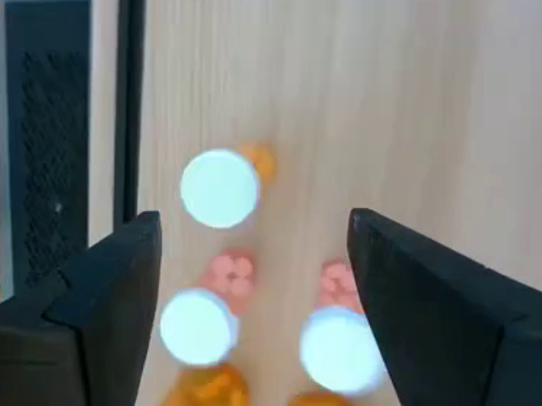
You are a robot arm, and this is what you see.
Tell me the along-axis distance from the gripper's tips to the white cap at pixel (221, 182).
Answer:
Approx. 50 mm.
